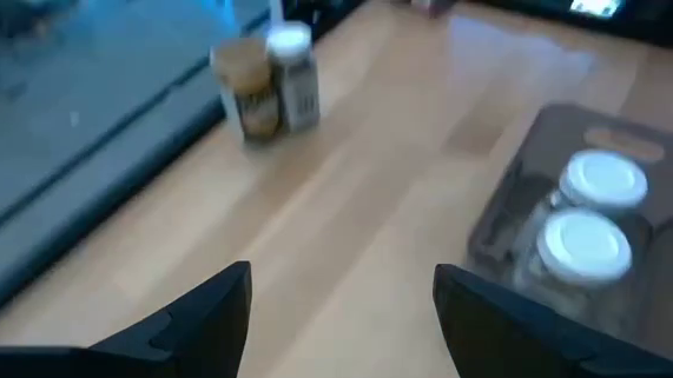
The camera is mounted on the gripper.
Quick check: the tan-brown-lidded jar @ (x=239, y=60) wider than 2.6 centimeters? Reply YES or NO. YES
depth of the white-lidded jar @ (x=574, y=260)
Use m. Maybe 0.218 meters.
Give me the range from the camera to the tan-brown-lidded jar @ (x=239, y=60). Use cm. Its depth is about 36.8 centimeters.
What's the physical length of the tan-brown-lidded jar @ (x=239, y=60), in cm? About 10.3 centimeters.
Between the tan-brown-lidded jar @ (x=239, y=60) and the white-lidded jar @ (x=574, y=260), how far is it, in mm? About 317 millimeters.
